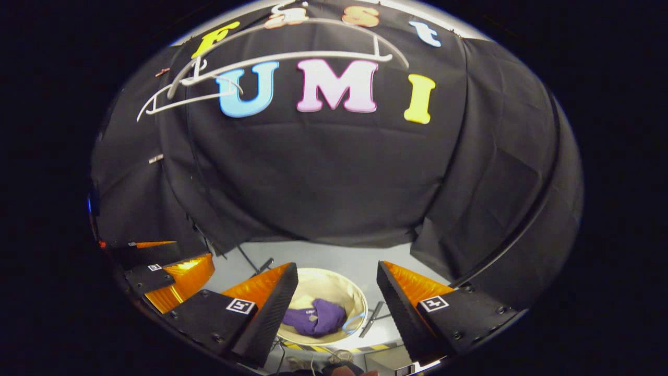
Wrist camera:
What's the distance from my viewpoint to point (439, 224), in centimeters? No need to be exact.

97 cm

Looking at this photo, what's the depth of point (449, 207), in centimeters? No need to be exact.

89 cm

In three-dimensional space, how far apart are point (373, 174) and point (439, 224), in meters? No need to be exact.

0.65 m

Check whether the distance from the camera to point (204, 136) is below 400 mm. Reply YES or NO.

NO

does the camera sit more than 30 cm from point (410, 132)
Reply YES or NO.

YES

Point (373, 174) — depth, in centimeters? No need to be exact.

83 cm

